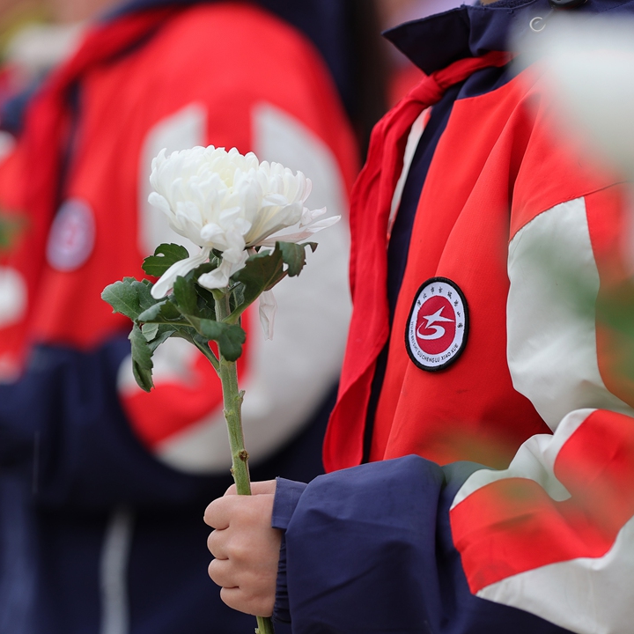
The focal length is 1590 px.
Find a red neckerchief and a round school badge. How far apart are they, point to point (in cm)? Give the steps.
Red neckerchief: at (377, 257), depth ≈ 114.4 cm
Round school badge: at (437, 324), depth ≈ 105.6 cm
Difference in the image plane ≈ 6.1 cm
Depth difference = 114.4 − 105.6 = 8.8 cm
Total distance = √(difference in the image plane² + depth difference²) = √(6.1² + 8.8²) = 10.7 cm
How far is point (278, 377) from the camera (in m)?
1.554
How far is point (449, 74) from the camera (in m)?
1.154
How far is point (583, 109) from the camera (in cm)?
65.6
